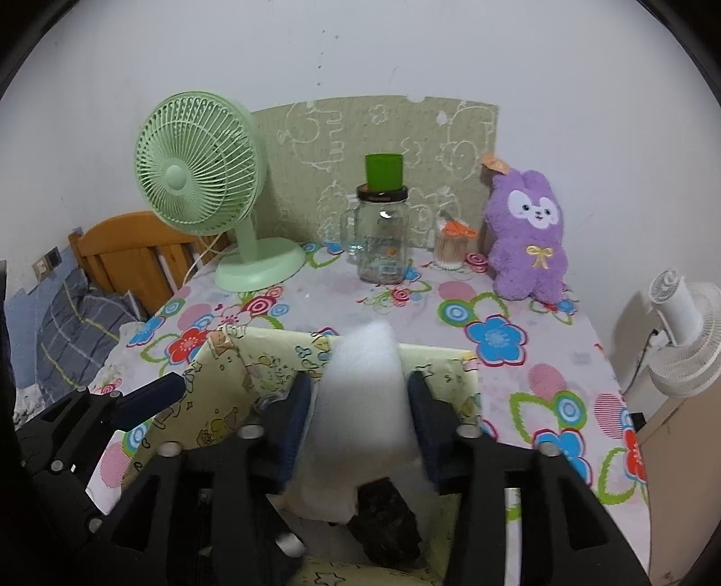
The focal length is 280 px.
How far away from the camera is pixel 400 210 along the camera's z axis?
1.163 feet

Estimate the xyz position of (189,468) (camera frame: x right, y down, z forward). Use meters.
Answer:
(-0.050, 0.047, 0.060)

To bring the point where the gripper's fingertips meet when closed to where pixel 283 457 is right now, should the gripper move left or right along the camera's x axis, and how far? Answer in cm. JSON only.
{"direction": "left", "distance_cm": 2.3}

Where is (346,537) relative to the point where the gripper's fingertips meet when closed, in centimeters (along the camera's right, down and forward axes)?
(-1.0, 13.0, 2.3)

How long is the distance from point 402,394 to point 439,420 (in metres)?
0.024

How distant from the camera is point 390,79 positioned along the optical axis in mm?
336

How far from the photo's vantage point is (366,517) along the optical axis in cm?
14.1

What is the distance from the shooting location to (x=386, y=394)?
0.104 m

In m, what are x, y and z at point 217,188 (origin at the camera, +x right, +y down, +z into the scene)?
(-0.174, -0.149, 0.289)

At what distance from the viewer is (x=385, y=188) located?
0.338 meters

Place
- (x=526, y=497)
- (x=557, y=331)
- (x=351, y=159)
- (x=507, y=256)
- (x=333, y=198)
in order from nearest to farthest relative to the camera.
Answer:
(x=526, y=497) < (x=557, y=331) < (x=507, y=256) < (x=351, y=159) < (x=333, y=198)

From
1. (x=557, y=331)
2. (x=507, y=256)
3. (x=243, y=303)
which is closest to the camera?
(x=557, y=331)

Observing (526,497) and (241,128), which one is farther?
(241,128)

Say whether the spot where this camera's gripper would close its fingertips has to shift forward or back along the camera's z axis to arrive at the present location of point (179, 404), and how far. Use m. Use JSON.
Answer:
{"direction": "forward", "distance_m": 0.023}

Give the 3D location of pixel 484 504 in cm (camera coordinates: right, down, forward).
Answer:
(2.9, 4.5, 4.7)

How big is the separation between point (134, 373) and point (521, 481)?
426 millimetres

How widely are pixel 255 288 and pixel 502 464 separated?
0.421 m

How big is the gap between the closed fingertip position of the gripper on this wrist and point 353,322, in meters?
0.225

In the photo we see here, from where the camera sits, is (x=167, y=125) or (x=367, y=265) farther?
(x=367, y=265)

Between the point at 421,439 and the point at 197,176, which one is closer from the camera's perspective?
the point at 421,439

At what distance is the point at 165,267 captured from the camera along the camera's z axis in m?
0.695

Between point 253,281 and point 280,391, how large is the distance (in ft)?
0.816

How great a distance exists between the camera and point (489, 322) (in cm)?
33.5

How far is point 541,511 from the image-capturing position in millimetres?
44

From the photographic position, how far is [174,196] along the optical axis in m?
0.287

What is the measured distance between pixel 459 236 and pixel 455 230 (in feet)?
0.043

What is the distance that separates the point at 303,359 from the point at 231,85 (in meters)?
0.534
